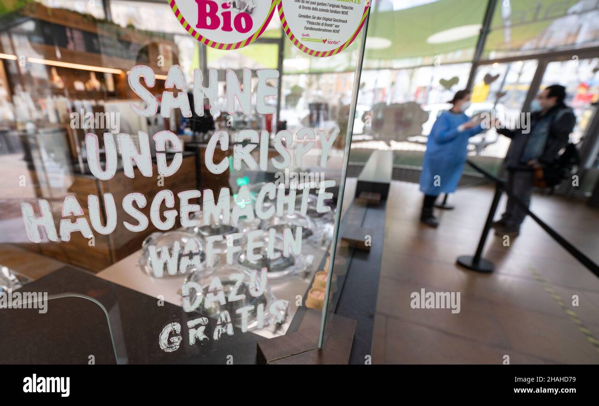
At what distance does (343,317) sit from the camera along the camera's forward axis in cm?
114

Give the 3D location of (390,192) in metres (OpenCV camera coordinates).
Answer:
(1.70, -0.19, 5.19)

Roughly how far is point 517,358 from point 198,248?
2011 millimetres

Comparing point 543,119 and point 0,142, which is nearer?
point 0,142

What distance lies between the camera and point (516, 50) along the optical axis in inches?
206

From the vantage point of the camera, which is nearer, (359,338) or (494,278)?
(359,338)

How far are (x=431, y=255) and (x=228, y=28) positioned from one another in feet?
9.54

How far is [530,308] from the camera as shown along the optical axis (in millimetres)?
2184

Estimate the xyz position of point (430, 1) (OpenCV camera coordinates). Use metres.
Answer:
(2.37, -3.64, 5.02)

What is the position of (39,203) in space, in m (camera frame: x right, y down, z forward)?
(-0.70, 0.00, 0.75)

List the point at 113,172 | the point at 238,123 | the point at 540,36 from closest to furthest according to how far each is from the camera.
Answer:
the point at 113,172, the point at 238,123, the point at 540,36

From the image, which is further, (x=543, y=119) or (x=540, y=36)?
(x=540, y=36)

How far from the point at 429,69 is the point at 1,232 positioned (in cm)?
636

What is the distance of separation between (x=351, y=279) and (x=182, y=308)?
37.5 inches

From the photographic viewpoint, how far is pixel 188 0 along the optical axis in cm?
61

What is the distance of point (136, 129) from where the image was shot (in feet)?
2.45

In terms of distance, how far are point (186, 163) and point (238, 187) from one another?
0.61 ft

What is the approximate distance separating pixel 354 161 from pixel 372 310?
124 centimetres

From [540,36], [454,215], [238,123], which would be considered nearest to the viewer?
[238,123]

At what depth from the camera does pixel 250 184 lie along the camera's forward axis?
989mm

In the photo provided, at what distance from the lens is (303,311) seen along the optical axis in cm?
116

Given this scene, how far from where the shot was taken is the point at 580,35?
470 cm

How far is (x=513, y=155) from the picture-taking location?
307 centimetres
